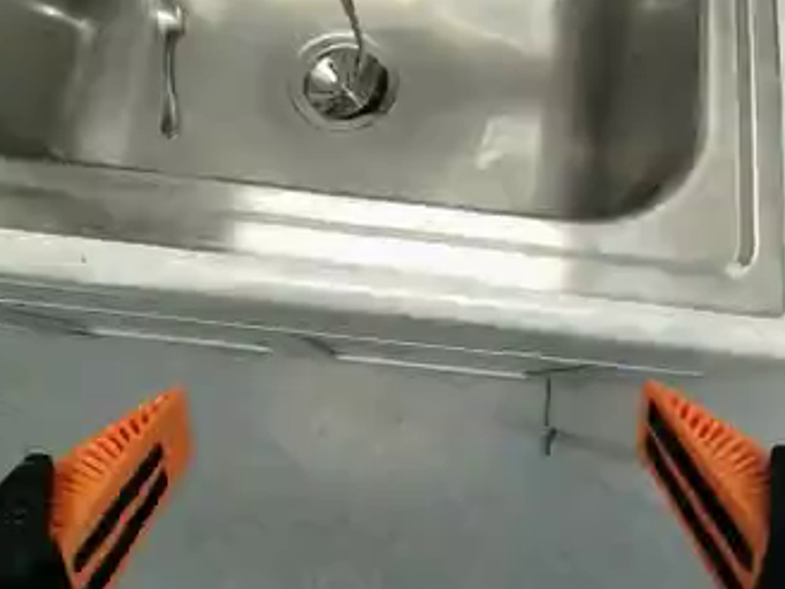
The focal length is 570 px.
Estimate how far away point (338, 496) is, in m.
1.088
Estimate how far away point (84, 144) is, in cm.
55.0
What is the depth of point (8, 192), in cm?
33.7
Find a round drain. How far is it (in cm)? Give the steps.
Position in the image: (343, 89)
Edge pixels: (295, 81), (396, 81)
Apparent span = 396 − 295 = 101 px
True span ≈ 10.3 cm
Depth = focal length × true span / apparent span = 570 × 10.3 / 101 = 58.1 cm
